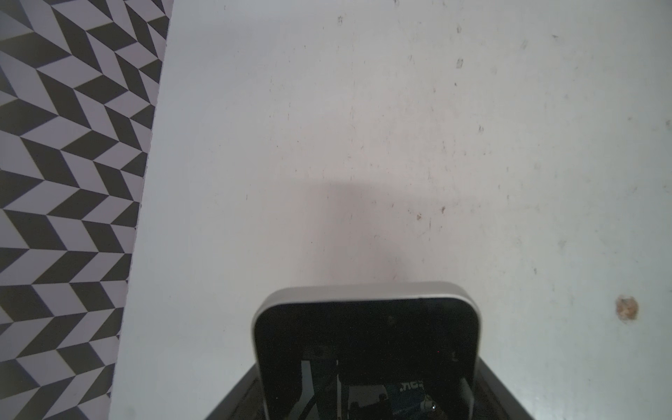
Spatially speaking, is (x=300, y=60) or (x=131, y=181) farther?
(x=131, y=181)

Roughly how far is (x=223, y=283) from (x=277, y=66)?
16.5 cm

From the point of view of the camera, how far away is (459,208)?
0.14m

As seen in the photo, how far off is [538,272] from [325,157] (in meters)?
0.15

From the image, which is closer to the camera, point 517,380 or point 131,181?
point 517,380

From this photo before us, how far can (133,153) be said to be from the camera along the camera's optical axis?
9.26 inches

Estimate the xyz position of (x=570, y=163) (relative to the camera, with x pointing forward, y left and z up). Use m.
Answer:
(0.136, -0.121, 0.036)

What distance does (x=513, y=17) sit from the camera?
0.15 m

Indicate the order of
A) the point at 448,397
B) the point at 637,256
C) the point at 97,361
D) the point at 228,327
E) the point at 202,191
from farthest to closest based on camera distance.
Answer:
the point at 97,361
the point at 202,191
the point at 228,327
the point at 637,256
the point at 448,397

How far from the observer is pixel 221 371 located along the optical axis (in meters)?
0.17

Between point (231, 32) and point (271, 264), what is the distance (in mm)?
196

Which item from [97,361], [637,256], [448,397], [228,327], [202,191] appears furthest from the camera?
[97,361]

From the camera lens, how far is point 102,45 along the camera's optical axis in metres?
0.21

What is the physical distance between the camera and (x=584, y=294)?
0.13 m

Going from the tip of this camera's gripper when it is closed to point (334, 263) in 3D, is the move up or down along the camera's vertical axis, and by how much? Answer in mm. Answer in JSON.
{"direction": "up", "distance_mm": 29}

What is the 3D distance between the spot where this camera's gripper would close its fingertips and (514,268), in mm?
101

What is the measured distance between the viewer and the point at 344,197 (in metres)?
0.16

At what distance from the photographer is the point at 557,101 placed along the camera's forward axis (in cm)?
14.2

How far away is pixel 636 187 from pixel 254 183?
238mm

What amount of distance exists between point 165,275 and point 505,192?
0.25 metres

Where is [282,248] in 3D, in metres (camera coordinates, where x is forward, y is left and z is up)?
(0.166, 0.055, -0.014)

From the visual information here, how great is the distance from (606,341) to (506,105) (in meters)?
0.14

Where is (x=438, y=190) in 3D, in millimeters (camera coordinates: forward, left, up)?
(149, -49, 22)

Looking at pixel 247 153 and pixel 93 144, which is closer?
pixel 247 153

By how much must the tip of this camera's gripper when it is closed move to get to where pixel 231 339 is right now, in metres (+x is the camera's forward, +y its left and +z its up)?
(0.072, 0.091, -0.023)

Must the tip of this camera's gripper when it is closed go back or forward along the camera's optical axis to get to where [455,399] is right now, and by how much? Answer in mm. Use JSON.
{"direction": "back", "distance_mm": 26}

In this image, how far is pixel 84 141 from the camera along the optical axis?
20.2 cm
